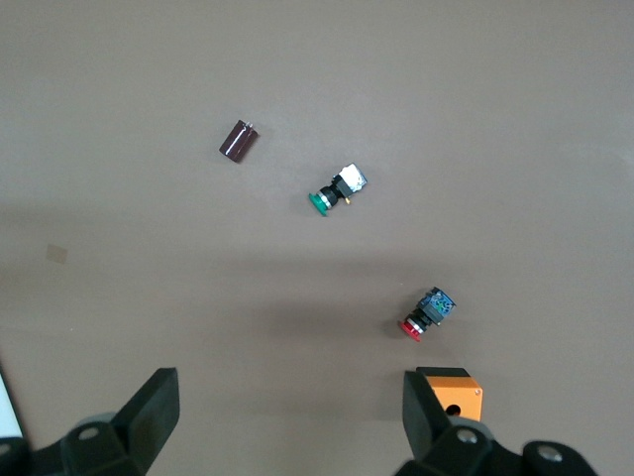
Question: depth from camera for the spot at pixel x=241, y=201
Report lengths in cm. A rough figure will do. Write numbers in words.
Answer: fifty-five centimetres

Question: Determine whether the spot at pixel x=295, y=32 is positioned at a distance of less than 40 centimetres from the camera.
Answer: no

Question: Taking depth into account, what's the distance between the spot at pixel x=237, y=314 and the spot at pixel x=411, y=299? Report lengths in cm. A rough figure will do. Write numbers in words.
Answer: twenty-six centimetres

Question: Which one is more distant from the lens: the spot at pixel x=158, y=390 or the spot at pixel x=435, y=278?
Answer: the spot at pixel x=435, y=278

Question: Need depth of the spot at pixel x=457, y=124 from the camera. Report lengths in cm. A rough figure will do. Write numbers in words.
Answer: fifty-four centimetres

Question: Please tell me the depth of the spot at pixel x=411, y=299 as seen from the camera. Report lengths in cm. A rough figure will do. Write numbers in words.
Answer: fifty-seven centimetres

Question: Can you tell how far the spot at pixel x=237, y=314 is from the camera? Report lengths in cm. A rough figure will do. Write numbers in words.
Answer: fifty-seven centimetres

